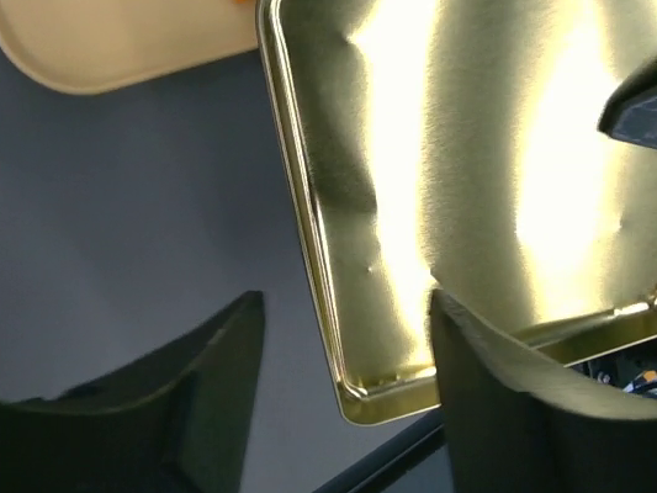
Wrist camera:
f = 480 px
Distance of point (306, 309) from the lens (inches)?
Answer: ~13.0 inches.
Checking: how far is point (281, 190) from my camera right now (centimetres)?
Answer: ~31.4 centimetres.
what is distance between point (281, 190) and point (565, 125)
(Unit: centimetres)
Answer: ~18.5 centimetres.
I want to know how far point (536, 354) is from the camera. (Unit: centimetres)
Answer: ~9.5 centimetres.
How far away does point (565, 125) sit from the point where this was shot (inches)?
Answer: ~6.7 inches.
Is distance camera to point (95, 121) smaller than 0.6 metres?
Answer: Yes.
